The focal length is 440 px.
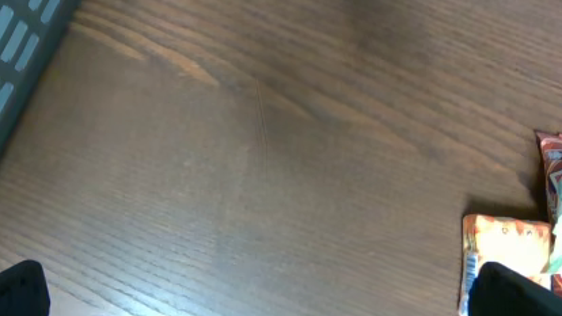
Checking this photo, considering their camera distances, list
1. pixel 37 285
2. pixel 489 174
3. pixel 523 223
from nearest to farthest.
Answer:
pixel 37 285
pixel 523 223
pixel 489 174

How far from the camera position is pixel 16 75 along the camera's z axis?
0.908 feet

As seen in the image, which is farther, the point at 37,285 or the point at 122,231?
the point at 122,231

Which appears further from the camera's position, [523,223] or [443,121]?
[443,121]

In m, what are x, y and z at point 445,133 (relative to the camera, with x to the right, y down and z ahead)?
(0.127, -0.019, 0.348)

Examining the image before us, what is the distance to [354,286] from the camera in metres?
0.33

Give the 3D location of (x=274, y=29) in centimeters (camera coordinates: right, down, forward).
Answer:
(-0.5, -10.3, 34.7)

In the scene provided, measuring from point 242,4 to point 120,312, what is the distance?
0.25 meters

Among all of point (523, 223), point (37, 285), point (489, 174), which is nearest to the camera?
point (37, 285)

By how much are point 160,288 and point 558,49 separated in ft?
1.20

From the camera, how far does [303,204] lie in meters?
0.33

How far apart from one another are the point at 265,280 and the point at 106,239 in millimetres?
120

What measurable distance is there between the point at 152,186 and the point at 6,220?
110 mm

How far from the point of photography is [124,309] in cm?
31.6

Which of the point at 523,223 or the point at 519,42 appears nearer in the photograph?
the point at 523,223

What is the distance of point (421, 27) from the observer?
0.36m

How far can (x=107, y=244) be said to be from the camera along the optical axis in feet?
1.05

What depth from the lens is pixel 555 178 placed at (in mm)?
335

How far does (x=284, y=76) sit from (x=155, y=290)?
0.612 ft

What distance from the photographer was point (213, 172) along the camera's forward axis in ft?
1.09

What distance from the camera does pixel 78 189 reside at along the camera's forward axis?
12.68 inches

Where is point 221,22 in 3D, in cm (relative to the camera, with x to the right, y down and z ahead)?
(-4.8, -10.9, 34.5)

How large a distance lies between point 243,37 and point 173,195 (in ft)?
0.44
